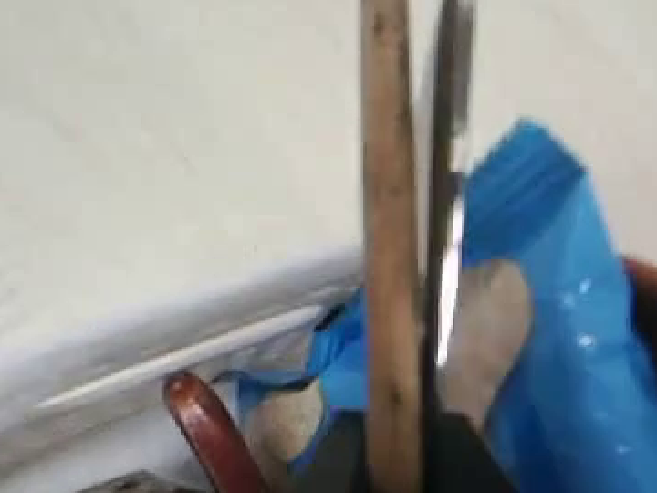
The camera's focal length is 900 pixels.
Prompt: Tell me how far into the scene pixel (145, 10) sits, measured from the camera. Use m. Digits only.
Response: 0.238

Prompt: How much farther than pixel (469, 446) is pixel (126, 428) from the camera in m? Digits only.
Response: 0.112

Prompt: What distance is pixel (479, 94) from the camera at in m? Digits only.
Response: 0.254

